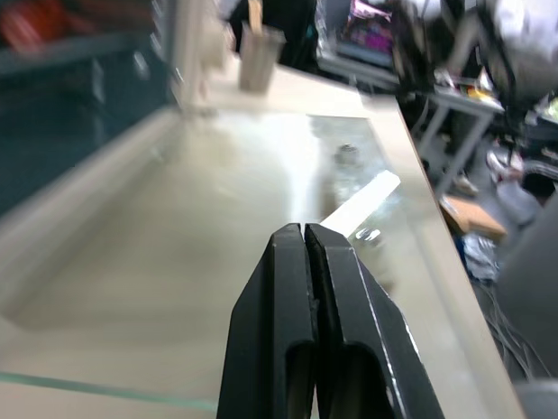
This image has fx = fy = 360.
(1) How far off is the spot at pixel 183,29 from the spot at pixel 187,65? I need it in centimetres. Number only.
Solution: 3.3
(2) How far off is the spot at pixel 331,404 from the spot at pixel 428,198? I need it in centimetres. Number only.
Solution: 30.9
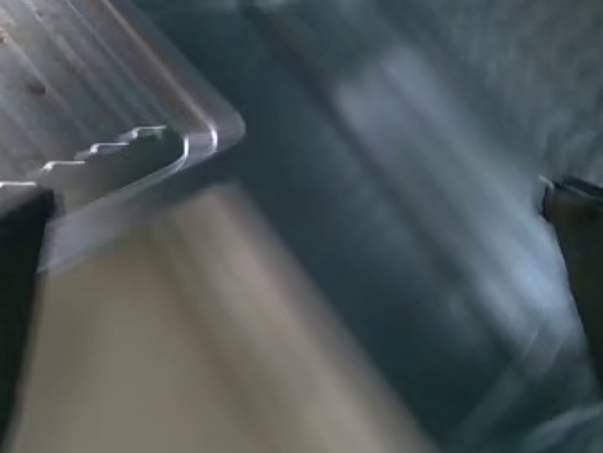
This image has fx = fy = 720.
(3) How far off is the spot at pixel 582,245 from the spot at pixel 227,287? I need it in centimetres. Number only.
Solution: 14.8
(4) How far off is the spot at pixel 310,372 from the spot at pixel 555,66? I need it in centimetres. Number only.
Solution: 20.1
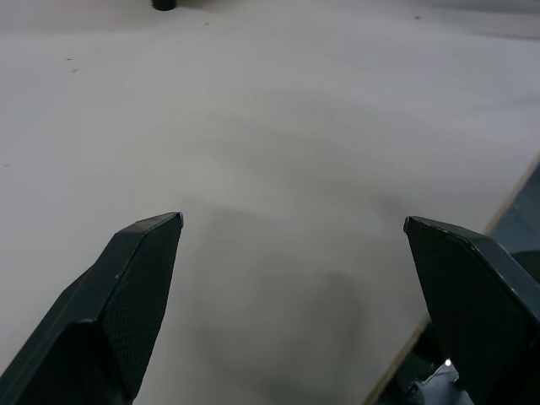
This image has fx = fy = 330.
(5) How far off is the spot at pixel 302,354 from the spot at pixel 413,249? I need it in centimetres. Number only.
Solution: 4.4
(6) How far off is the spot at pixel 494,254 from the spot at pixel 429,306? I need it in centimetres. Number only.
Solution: 2.1
